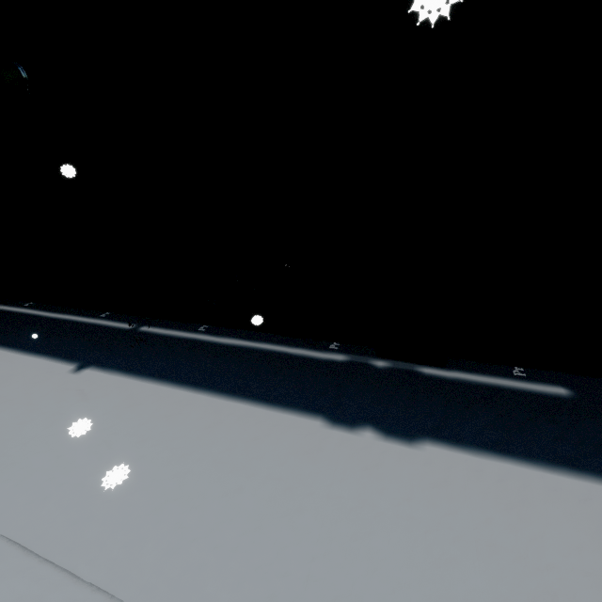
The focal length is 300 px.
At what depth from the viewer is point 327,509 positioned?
279cm

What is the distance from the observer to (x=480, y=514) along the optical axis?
2.65m

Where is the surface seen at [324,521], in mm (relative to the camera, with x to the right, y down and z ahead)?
(216, 1985, 2709)

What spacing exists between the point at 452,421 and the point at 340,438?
1324 millimetres

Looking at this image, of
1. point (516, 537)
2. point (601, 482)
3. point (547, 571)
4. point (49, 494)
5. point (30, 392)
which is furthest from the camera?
point (30, 392)

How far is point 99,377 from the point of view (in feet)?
15.5

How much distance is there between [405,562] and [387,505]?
423 millimetres

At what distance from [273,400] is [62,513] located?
2371mm

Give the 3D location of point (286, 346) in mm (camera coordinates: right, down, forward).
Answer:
(-243, 760, 5012)

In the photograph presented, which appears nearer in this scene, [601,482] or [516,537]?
[516,537]

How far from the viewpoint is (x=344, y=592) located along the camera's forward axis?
7.51ft

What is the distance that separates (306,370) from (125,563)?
2753 millimetres

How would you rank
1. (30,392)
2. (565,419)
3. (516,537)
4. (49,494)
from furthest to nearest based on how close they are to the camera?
(30,392) → (565,419) → (49,494) → (516,537)

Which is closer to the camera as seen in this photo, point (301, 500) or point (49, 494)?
point (301, 500)

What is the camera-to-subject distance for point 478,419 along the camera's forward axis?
3490 mm

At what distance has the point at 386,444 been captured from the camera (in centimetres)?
332

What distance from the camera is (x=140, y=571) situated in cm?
251

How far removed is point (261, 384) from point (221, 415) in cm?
69

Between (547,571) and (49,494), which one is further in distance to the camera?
(49,494)

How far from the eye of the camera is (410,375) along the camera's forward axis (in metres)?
4.20

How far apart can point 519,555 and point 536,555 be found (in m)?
0.13

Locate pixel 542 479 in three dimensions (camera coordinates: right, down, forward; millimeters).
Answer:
(2303, 1701, 2873)

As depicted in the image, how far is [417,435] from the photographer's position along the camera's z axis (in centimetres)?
338
